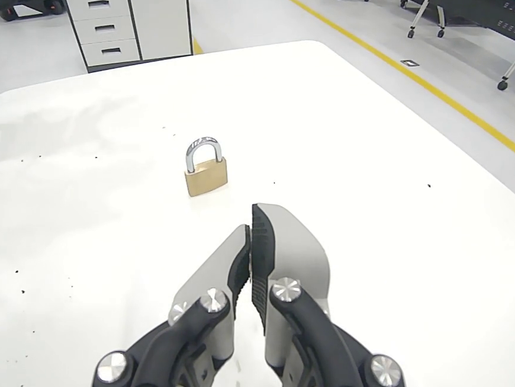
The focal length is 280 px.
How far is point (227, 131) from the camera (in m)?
0.370
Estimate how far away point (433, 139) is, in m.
0.352
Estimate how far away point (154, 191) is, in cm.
30.9
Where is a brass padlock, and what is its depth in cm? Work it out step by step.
Position in the image: (203, 176)
Opposite edges: (186, 169), (225, 160)
Apparent size = √((225 − 186)² + (169 − 160)²) = 40 px
True size ≈ 4.1 cm
Depth = focal length × true size / apparent size = 280 × 4.1 / 40 = 28.7 cm
